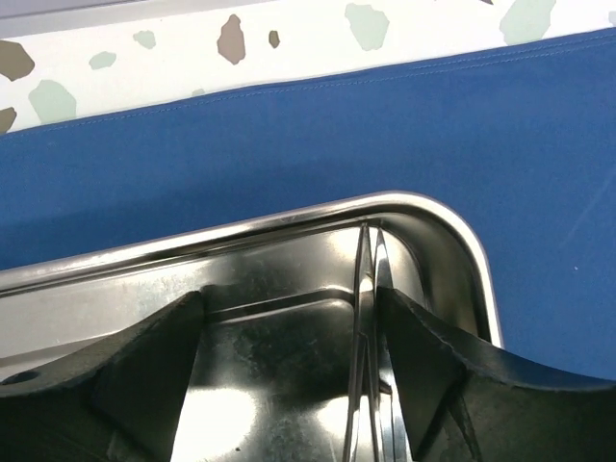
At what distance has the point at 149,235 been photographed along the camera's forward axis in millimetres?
150

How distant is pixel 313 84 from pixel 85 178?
100 millimetres

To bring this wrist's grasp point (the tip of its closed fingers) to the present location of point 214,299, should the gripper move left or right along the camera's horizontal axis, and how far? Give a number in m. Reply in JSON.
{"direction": "left", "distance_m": 0.033}

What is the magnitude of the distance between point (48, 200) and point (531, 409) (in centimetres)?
17.2

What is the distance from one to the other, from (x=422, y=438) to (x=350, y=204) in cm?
6.8

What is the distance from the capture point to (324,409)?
0.504 feet

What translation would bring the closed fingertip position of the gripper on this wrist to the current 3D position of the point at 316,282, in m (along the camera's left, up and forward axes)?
(-0.009, 0.005, 0.006)

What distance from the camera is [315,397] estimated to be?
154 mm

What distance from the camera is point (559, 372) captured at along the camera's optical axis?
73 millimetres

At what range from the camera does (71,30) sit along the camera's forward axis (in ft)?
0.52

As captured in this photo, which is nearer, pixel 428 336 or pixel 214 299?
pixel 428 336

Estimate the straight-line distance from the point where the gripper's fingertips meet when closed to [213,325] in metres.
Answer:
0.04

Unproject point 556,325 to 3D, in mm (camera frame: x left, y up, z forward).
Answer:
(-101, -38, 155)

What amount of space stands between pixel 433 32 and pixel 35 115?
174 millimetres

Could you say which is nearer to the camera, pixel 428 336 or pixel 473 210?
pixel 428 336

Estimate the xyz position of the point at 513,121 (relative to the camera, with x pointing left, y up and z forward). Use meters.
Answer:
(-0.083, 0.047, 0.155)

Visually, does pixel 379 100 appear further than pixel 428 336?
Yes

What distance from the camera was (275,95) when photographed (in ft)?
0.50

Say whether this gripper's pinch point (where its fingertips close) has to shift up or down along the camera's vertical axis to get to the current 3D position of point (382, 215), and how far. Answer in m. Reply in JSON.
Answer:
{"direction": "up", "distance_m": 0.031}

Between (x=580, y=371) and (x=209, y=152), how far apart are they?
0.585 feet

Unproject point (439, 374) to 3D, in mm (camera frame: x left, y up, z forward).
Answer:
(-30, -33, 88)

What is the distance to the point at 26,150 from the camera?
149 millimetres

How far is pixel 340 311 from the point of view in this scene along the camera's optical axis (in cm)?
15.4

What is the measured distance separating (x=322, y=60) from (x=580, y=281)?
143mm

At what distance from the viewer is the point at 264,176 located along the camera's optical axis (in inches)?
5.98
